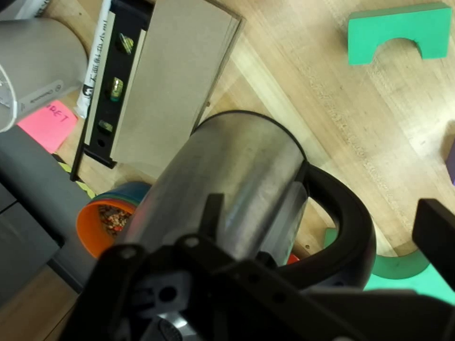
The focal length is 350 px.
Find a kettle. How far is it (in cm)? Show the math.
Location: (240, 161)
Edges: (162, 172), (372, 223)
Size in pixels = √((372 − 162)² + (223 − 172)²) = 216 px
Actual size ≈ 19.0 cm
Distance from the camera = focal length × actual size ÷ size in pixels = 350 × 19.0 ÷ 216 = 30.8 cm
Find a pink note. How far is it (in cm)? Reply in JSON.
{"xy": [49, 124], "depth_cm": 47.3}
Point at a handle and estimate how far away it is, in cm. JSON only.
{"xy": [339, 266], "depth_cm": 23.3}
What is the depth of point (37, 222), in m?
2.325
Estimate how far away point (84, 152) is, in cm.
48.2
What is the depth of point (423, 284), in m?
0.395
